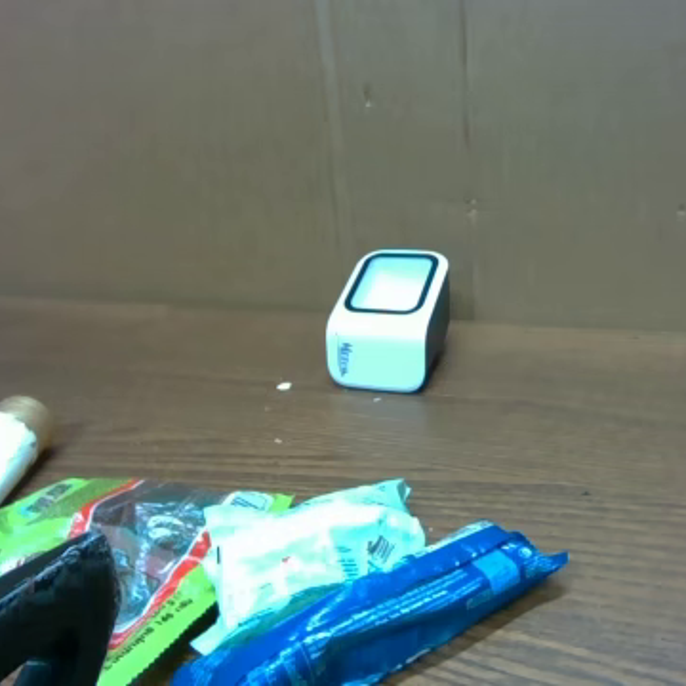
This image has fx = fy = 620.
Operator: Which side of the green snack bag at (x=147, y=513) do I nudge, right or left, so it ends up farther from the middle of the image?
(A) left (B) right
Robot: (B) right
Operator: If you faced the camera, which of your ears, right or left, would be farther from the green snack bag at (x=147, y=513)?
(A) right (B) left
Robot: (B) left
